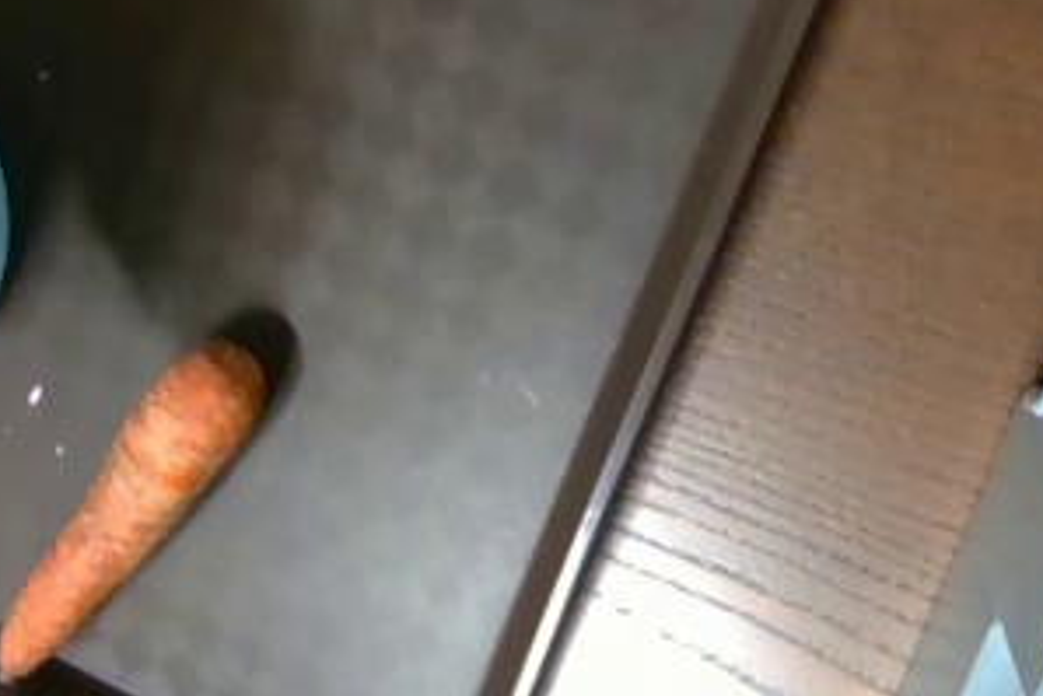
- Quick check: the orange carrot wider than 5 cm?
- no
